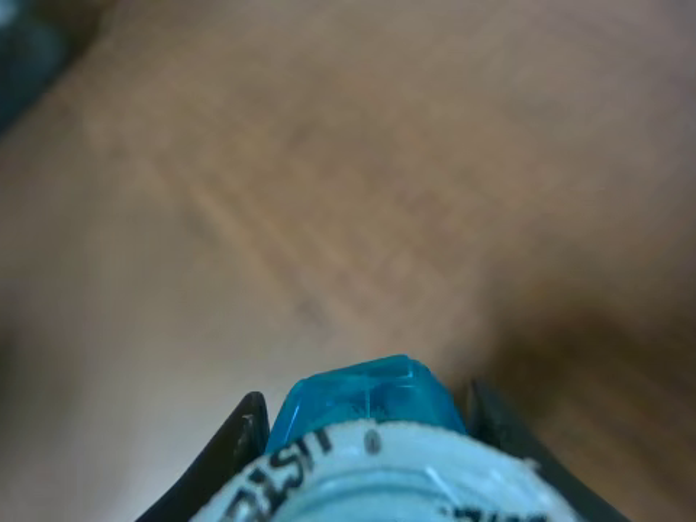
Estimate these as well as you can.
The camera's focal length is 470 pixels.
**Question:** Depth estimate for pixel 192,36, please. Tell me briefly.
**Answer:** The distance between the lens and pixel 192,36 is 293 mm.

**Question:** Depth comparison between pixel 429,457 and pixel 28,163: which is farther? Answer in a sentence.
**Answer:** In terms of distance to the camera, between pixel 429,457 and pixel 28,163 the larger belongs to pixel 28,163.

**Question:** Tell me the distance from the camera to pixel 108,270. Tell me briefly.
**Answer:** Pixel 108,270 lies at roughly 250 mm from the camera.

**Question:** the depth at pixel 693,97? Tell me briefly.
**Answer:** The picture puts pixel 693,97 at a depth of 204 mm.

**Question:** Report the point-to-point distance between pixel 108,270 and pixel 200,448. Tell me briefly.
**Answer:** The 3D distance between pixel 108,270 and pixel 200,448 comes to 108 mm.

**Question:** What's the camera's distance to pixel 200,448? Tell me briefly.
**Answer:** The distance from the camera to pixel 200,448 is 207 mm.

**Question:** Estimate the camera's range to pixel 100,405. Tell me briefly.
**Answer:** Pixel 100,405 has a depth from the camera of 225 mm.

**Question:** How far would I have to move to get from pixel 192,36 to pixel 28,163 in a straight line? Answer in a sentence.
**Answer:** A straight line from pixel 192,36 to pixel 28,163 would be 127 mm long.

